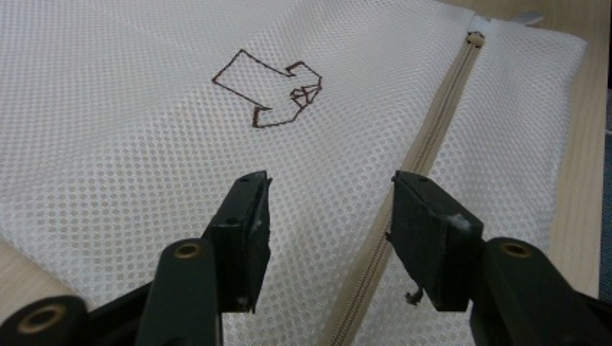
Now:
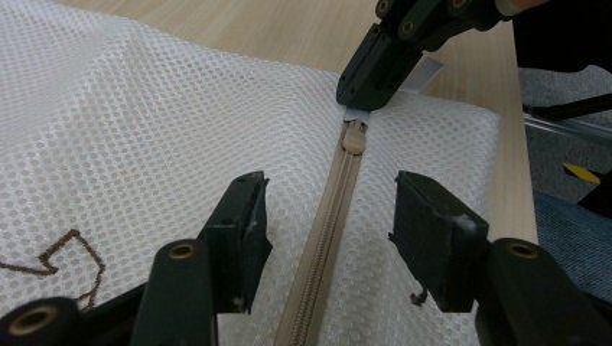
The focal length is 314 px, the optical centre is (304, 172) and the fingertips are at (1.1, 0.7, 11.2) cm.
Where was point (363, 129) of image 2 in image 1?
[481, 46]
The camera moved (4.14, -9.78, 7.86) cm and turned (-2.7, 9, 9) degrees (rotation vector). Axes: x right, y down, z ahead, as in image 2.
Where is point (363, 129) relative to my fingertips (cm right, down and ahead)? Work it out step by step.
Same point in image 1: (481, 46)
Lens distortion: small
Corrected for the turn = (481, 46) rotated by (2.7, -9, -9) degrees = (403, 16)
Shift in y = 16 − 129 = -113 px
Pixels from centre = 16 − 172 = -156 px
Depth = (focal length × move down − pixels from centre × move ahead) / shift = (314 × (-9.78) − (-156) × 7.86) / (-113) = (-3070.92 − (-1226.16)) / (-113) = -1844.76 / (-113) = 16.3 cm
Right of the camera = (x − centre x) × depth / focal length = (363 − 304) × 16.3 / 314 = 3.1 cm
Down from the camera = (y − centre y) × depth / focal length = (129 − 172) × 16.3 / 314 = -2.2 cm
From the fingertips = (right, down, depth) − fingertips = (3.1, -2.2, 16.3) − (1.1, 0.7, 11.2) = (2.0, -2.9, 5.1) cm
Between the fingers? no
